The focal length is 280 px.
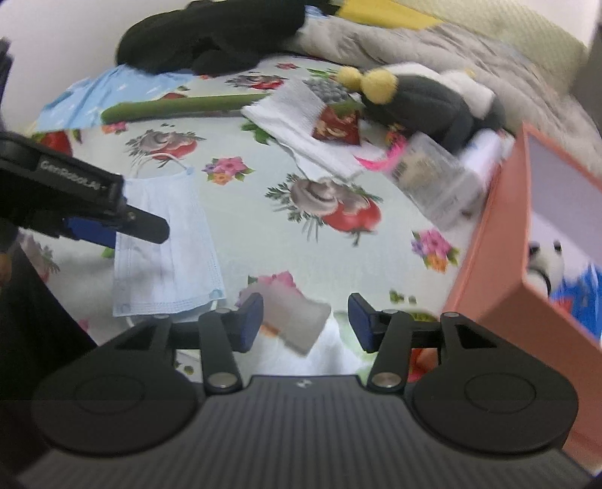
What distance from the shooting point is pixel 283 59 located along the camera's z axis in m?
0.623

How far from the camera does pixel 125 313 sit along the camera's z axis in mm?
183

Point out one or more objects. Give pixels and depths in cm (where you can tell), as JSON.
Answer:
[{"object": "mask", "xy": [169, 240]}, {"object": "black garment", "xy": [211, 34], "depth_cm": 48.5}, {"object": "white plush", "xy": [545, 259], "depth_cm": 20.1}]

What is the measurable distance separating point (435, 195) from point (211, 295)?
0.877ft

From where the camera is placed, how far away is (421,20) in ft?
4.010

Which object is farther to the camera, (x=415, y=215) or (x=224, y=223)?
(x=415, y=215)

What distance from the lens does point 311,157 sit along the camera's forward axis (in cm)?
34.6

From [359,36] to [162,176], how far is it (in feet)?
1.953

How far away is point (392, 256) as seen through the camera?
265 mm

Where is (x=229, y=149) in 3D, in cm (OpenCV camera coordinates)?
(-10.1, -11.5, 35.3)

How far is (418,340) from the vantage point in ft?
0.298

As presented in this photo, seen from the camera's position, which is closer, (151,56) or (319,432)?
(319,432)

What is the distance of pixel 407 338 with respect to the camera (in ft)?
0.271

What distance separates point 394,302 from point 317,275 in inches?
2.86

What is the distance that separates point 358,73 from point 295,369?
1.398 feet

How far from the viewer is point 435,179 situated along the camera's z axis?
1.010 ft

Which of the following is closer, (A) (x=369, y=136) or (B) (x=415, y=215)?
(B) (x=415, y=215)

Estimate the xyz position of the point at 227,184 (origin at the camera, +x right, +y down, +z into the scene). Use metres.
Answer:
(-0.089, -0.058, 0.308)
